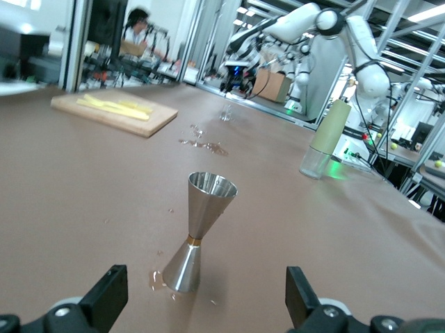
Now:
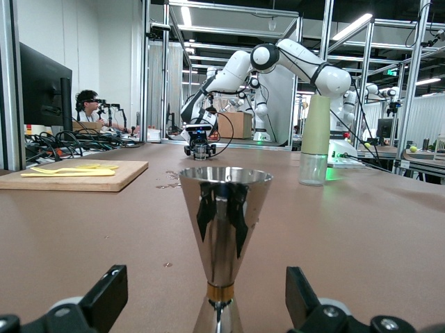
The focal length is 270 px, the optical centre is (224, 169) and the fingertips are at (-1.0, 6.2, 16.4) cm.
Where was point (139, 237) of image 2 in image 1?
[156, 184]
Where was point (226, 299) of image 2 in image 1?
[195, 245]
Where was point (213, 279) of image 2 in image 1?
[190, 233]
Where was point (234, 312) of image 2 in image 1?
[198, 253]
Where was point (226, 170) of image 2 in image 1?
[215, 180]
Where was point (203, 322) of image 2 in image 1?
[181, 252]
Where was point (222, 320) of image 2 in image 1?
[191, 254]
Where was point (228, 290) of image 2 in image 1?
[198, 240]
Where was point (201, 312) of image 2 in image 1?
[181, 246]
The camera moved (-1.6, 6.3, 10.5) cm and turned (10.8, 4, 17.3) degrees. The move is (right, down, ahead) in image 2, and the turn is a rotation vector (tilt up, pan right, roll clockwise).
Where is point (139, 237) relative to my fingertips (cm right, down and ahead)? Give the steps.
Same point in image 1: (156, 184)
Lens distortion: small
Without the rotation = (156, 184) rotated by (-10.8, -4, -17.3) degrees = (149, 260)
Parallax in y = 260 - 237 = 23 px
Pixels from centre = 260 - 169 = 91 px
Depth = (focal length * move down - pixels from centre * move ahead) / parallax = (270 * 6.3 - 91 * 10.5) / 23 = (1701 - 955.5) / 23 = 745.5 / 23 = 32.4 cm
Right of the camera = (x - centre x) * depth / focal length = (139 - 224) * 32.4 / 270 = -10.2 cm
Down from the camera = (y - centre y) * depth / focal length = (237 - 169) * 32.4 / 270 = 8.2 cm
Offset = (right, down, depth) - fingertips = (-10.2, 8.2, 32.4) - (-1.0, 6.2, 16.4) = (-9.2, 2.0, 16.0) cm
Between the fingers? no
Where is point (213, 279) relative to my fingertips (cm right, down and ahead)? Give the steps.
Same point in image 1: (190, 233)
Lens distortion: small
Without the rotation = (190, 233) rotated by (-10.8, -4, -17.3) degrees = (198, 301)
Parallax in y = 301 - 279 = 22 px
Pixels from centre = 301 - 169 = 132 px
Depth = (focal length * move down - pixels from centre * move ahead) / parallax = (270 * 6.3 - 132 * 10.5) / 22 = (1701 - 1386) / 22 = 315 / 22 = 14.3 cm
Right of the camera = (x - centre x) * depth / focal length = (213 - 224) * 14.3 / 270 = -0.6 cm
Down from the camera = (y - centre y) * depth / focal length = (279 - 169) * 14.3 / 270 = 5.8 cm
Offset = (right, down, depth) - fingertips = (-0.6, 5.8, 14.3) - (-1.0, 6.2, 16.4) = (0.4, -0.4, -2.1) cm
Between the fingers? yes
